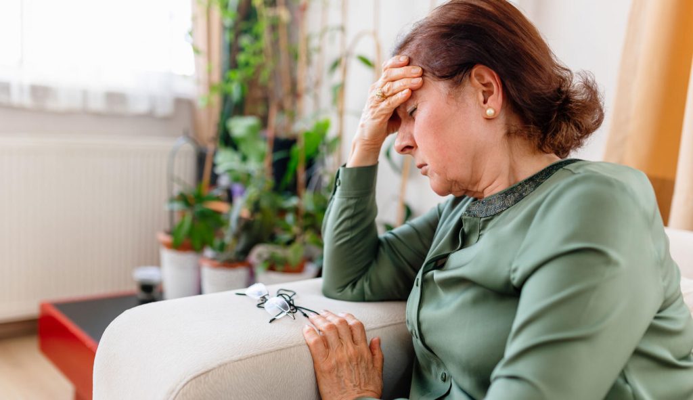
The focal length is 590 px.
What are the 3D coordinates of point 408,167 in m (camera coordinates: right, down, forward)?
(0.22, -0.12, 2.13)

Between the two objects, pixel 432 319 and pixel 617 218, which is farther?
pixel 432 319

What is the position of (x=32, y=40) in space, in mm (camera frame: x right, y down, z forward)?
(-1287, -653, 2424)

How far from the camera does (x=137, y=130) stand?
9.30ft

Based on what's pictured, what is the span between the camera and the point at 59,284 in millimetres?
2586

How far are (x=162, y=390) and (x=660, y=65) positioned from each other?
123cm

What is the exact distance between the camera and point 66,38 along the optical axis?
8.21 feet

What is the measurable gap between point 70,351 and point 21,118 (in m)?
1.24

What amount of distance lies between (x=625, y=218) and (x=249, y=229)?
177cm

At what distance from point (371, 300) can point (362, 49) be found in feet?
5.25

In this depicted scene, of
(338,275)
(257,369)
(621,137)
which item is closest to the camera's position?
(257,369)

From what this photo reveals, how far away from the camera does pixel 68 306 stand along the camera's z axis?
2.00 metres

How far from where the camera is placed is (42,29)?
2.44 m

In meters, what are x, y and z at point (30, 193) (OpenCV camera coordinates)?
(-1.31, -0.03, 2.45)

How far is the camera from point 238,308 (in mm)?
1033

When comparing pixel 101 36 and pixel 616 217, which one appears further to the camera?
pixel 101 36

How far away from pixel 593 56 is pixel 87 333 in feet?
5.30

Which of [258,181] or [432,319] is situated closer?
[432,319]

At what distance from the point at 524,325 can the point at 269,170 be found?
80.8 inches

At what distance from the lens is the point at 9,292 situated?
2.45 meters

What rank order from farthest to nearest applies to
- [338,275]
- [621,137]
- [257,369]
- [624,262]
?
1. [621,137]
2. [338,275]
3. [257,369]
4. [624,262]

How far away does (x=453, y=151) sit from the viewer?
2.94ft

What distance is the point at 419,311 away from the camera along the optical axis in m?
0.95
